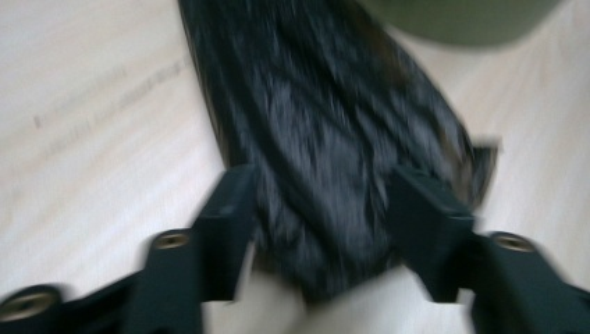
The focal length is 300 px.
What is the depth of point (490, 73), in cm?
21.3
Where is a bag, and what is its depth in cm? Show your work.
Pixel: (320, 118)
Edges: (223, 159), (432, 83)
Span in pixels = sqrt((432 - 223)^2 + (159 - 83)^2) = 222 px
Real span ≈ 14.0 cm
Distance = focal length * real span / span in pixels = 300 * 14.0 / 222 = 18.9 cm
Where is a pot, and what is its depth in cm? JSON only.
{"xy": [459, 17], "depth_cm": 19.2}
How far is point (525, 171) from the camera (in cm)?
17.4
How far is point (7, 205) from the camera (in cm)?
15.6
